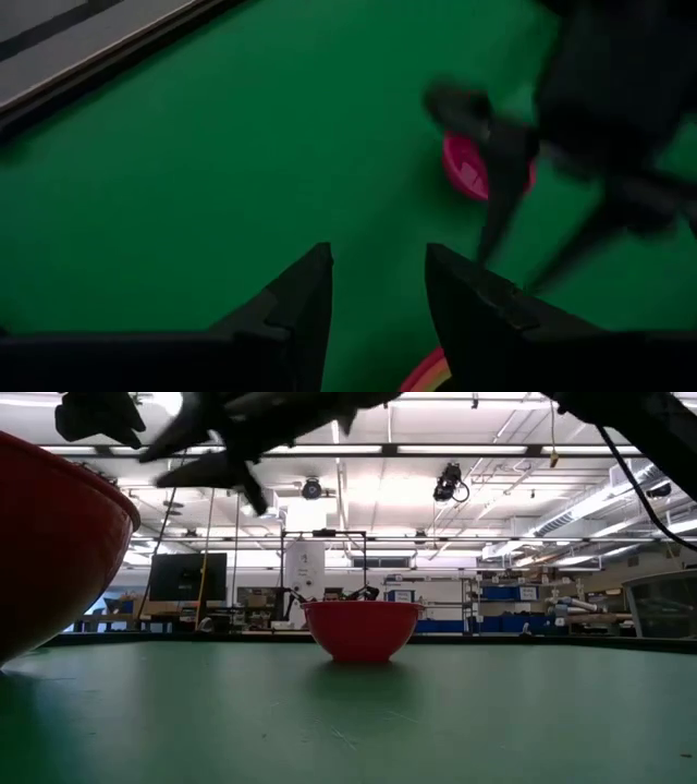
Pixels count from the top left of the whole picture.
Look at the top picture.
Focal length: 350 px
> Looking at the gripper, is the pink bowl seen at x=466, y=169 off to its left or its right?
It's right for the pink bowl seen at x=466, y=169.
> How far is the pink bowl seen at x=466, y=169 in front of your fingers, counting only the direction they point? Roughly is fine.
About 11 in along the axis.
